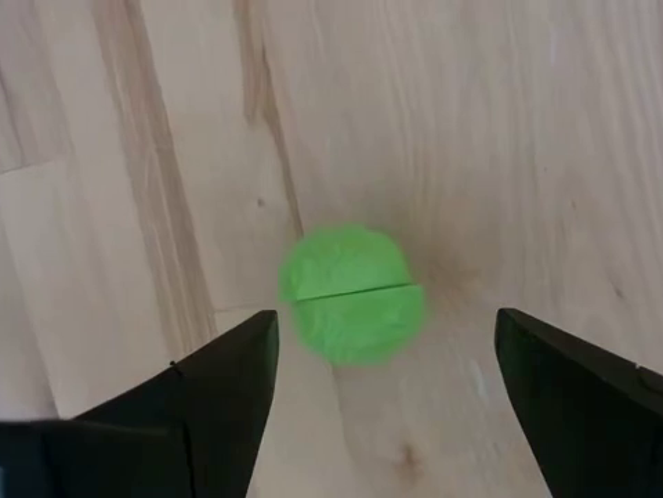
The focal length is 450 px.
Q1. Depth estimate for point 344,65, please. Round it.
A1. 17 centimeters

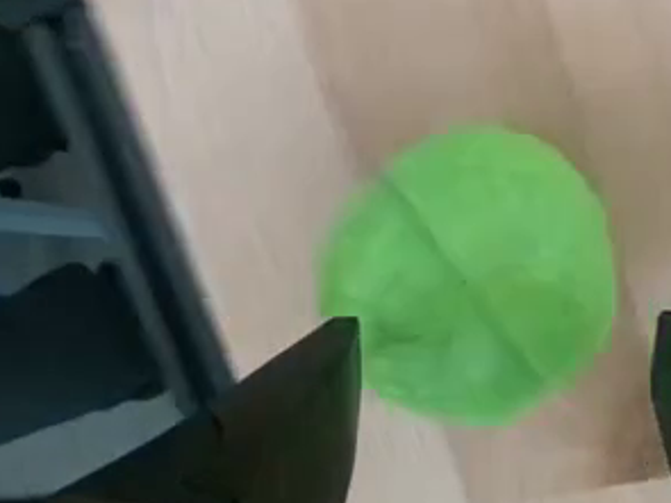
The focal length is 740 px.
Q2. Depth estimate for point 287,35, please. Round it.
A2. 15 centimeters

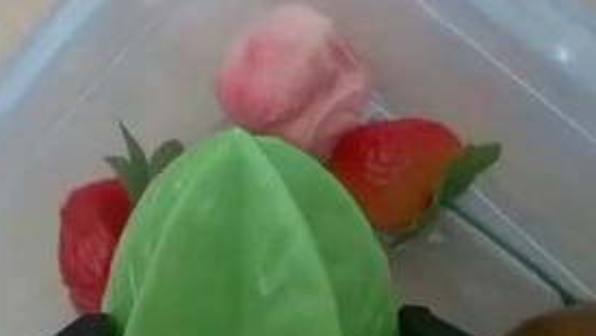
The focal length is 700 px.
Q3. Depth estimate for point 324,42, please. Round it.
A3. 15 centimeters

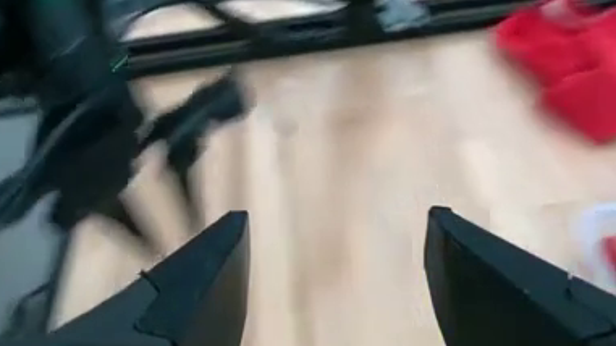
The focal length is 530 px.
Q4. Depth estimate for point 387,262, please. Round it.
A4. 49 centimeters

